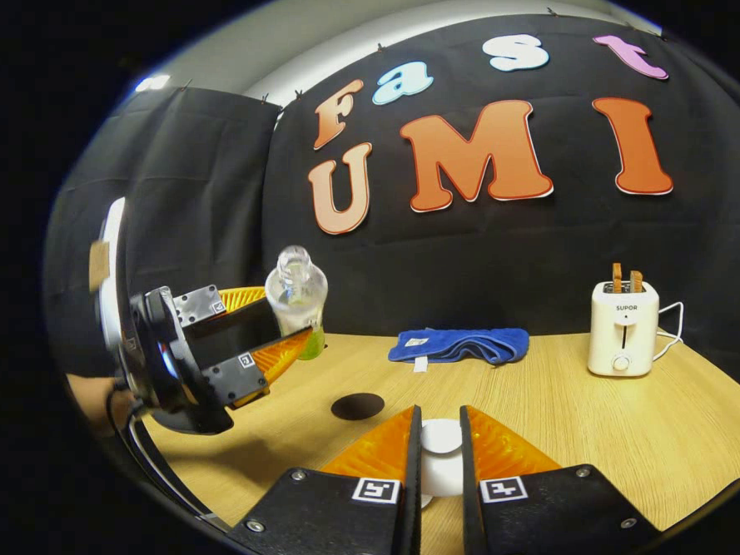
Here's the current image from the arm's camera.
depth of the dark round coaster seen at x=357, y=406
0.400 m.
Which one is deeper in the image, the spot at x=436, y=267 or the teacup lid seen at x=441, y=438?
The spot at x=436, y=267.
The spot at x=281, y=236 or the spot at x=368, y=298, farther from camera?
The spot at x=281, y=236.
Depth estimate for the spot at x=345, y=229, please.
0.810 m.
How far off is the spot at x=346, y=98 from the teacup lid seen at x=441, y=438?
1.134 m.
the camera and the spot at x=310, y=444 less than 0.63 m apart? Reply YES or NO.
YES.
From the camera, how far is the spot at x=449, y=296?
0.646 m.
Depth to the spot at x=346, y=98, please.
0.808 m.
